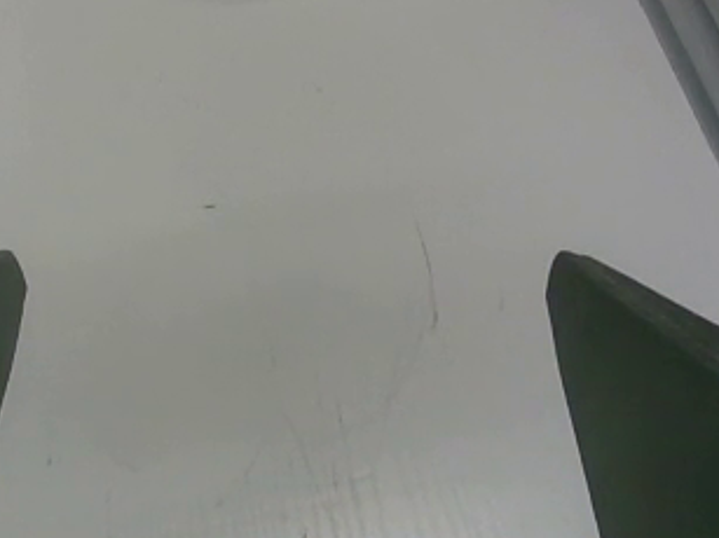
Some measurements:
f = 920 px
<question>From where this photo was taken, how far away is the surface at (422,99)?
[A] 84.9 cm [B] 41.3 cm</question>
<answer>[B] 41.3 cm</answer>
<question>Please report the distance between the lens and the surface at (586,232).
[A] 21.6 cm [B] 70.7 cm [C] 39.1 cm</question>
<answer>[C] 39.1 cm</answer>
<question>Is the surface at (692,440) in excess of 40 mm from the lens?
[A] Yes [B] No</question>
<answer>[A] Yes</answer>
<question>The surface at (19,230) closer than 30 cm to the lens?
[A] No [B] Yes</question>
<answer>[A] No</answer>
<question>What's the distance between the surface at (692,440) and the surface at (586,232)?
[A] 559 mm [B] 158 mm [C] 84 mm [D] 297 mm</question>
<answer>[D] 297 mm</answer>
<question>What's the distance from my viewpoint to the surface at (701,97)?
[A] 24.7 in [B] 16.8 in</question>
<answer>[B] 16.8 in</answer>
